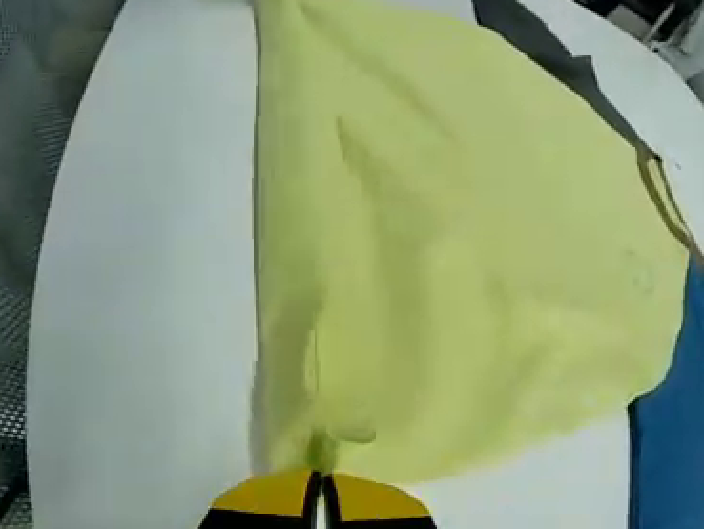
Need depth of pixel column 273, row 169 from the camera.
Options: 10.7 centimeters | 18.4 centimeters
18.4 centimeters
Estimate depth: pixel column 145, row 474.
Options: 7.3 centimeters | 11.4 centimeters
11.4 centimeters
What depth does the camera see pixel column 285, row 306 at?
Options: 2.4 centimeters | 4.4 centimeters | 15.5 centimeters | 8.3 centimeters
15.5 centimeters
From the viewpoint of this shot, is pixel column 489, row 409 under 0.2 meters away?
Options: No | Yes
Yes
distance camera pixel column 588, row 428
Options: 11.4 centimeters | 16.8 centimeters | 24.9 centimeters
16.8 centimeters
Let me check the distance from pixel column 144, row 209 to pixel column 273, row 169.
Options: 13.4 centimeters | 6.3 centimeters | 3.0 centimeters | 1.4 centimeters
6.3 centimeters
